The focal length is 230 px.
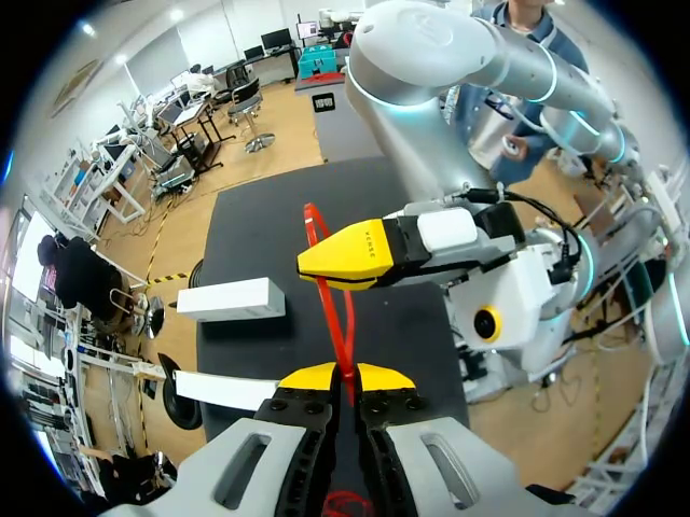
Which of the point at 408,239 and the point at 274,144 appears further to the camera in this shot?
the point at 274,144

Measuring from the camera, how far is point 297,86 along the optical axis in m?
1.235

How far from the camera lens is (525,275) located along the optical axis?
4.40 inches

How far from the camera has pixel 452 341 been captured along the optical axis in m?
0.491

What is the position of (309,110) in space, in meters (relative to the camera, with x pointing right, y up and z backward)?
(-0.537, 2.091, -2.506)

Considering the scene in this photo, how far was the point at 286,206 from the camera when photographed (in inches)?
27.75

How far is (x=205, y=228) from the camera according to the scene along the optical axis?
5.753 ft

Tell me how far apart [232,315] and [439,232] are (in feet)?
1.764

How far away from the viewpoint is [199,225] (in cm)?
178.0

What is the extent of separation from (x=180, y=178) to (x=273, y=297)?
2528 mm

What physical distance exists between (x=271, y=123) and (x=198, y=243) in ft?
6.149

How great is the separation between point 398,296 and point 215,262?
560mm

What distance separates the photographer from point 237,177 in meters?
2.008

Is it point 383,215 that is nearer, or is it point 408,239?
point 408,239

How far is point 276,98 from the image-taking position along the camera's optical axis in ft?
9.418

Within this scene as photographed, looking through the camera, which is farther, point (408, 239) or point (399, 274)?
point (399, 274)

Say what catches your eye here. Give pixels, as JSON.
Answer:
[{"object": "thin red tape", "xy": [335, 325]}]

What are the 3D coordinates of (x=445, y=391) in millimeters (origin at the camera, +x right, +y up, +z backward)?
(222, -291, -441)
